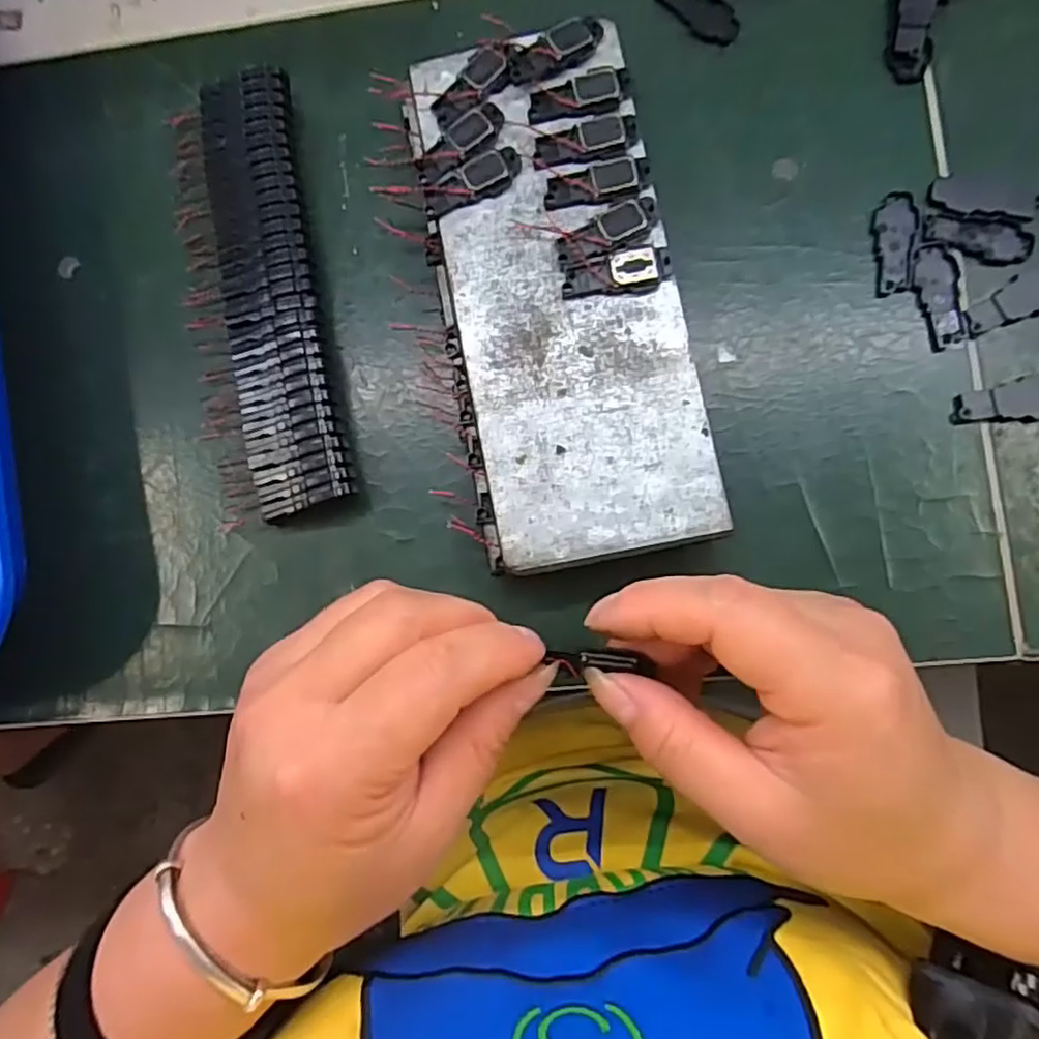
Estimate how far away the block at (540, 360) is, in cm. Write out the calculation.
Endpoints: (514, 87), (608, 556)
True size ≈ 18.1 cm
Apparent size = √((608 − 514)² + (556 − 87)²) = 478 px
Focal length ≈ 690 px
Depth = focal length × true size ÷ apparent size = 690 × 18.1 ÷ 478 = 26.1 cm
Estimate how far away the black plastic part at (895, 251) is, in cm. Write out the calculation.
Endpoints: (895, 191), (895, 293)
True size ≈ 3.9 cm
Apparent size = 293 − 191 = 102 px
Depth = focal length × true size ÷ apparent size = 690 × 3.9 ÷ 102 = 26.4 cm
